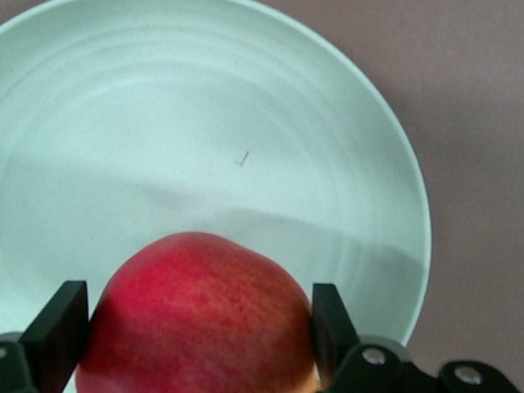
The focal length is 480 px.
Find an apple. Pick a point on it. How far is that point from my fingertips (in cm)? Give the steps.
Where the fingertips would meet: at (203, 301), depth ≈ 16.4 cm
Apple: at (199, 326), depth ≈ 12.5 cm
Forward = object depth - fingertip depth = 12.5 - 16.4 = -3.9 cm
Right of the fingertips ≈ 0.2 cm
Down from the fingertips ≈ -0.8 cm
Straight-line distance = √(forward² + right² + down²) = √((-3.9)² + 0.2² + (-0.8)²) = 4.0 cm
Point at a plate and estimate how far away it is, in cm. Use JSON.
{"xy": [128, 114], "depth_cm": 20.9}
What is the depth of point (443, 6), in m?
0.199
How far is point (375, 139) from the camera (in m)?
0.198
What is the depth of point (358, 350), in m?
0.112
